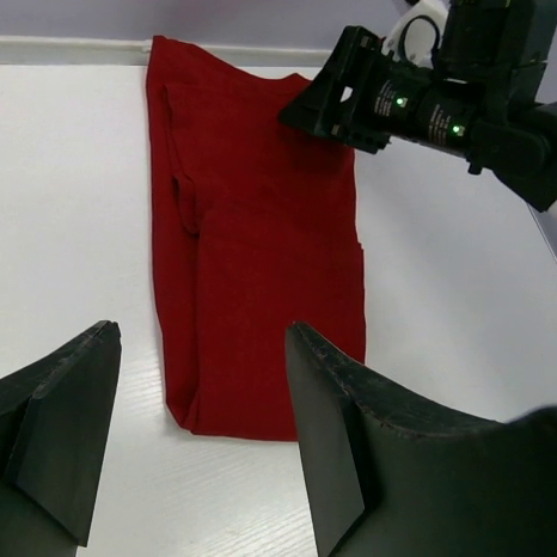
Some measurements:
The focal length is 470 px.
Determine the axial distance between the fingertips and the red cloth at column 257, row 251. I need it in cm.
23.2 cm
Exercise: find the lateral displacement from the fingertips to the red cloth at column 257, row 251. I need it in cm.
right: 4.2 cm
